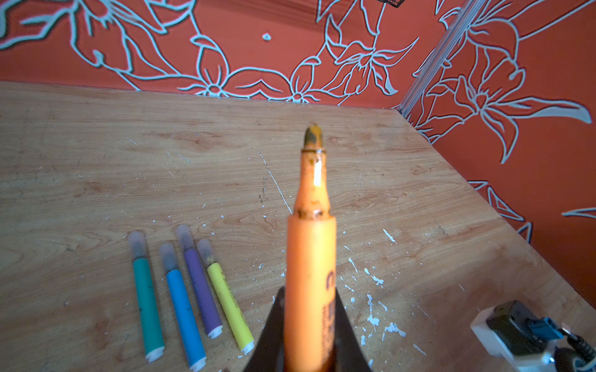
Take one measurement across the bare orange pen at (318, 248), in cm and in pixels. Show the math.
Actual span ≈ 1.4 cm
Edges: (286, 248), (336, 249)
Span in the image = √((336 − 286)² + (249 − 248)²) = 50 px
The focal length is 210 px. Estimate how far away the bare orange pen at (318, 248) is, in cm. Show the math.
Depth = focal length × actual span ÷ span in the image = 210 × 1.4 ÷ 50 = 5.9 cm
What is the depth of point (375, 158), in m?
0.54
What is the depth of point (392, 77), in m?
0.71
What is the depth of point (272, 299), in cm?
26.7
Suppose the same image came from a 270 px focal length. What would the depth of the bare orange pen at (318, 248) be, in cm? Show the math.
Depth = focal length × actual span ÷ span in the image = 270 × 1.4 ÷ 50 = 7.6 cm
